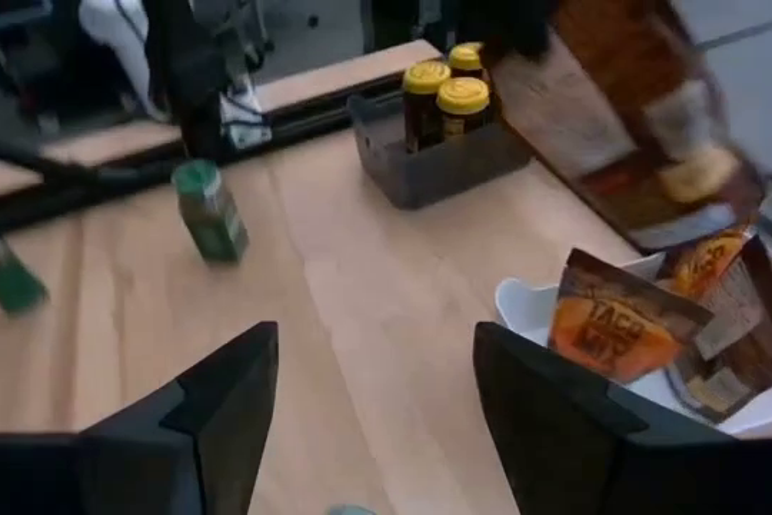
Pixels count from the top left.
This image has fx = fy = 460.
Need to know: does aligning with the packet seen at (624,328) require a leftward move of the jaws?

No

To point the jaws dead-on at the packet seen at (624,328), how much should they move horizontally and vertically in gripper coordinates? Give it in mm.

It's 176 millimetres right and 89 millimetres down in the gripper's frame.

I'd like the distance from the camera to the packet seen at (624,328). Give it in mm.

Looks like 294 millimetres.

